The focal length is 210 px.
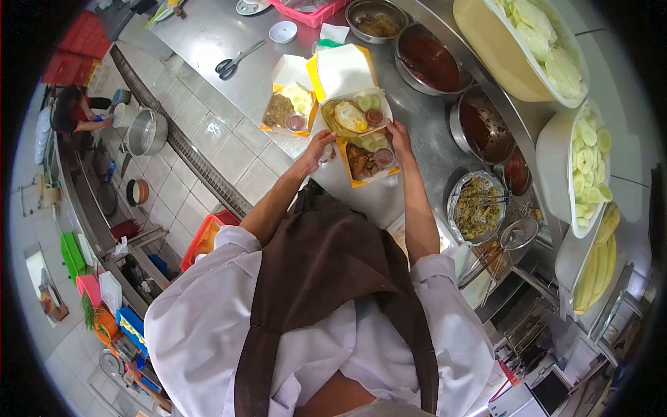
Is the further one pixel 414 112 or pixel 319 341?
pixel 414 112

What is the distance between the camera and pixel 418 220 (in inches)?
18.57

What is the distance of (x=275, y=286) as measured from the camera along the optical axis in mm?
213

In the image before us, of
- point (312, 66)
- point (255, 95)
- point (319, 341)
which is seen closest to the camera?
point (319, 341)

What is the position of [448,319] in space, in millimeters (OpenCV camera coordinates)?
(131, 123, 209)

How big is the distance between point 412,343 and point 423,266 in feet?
0.73

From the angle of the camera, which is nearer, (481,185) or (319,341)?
(319,341)

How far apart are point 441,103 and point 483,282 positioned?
0.75 meters

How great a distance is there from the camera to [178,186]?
1.45 meters

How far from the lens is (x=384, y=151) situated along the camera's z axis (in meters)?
0.62

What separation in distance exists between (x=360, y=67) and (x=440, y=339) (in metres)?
0.61

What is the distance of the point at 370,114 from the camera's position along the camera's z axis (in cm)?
55.7

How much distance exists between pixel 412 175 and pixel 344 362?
0.46m

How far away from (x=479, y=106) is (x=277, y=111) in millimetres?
711

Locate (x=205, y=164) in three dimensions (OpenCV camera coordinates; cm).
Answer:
(-109.8, -43.0, 148.1)

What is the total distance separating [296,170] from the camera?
1.691 feet

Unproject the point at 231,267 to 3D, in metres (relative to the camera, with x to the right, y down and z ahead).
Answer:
(-0.122, 0.057, 0.216)

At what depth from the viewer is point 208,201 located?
1.51m

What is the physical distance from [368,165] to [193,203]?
61.79 inches

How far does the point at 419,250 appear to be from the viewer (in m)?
0.45

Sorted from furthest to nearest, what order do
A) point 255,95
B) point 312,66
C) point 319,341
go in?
point 255,95 → point 312,66 → point 319,341

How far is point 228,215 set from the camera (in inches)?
59.74
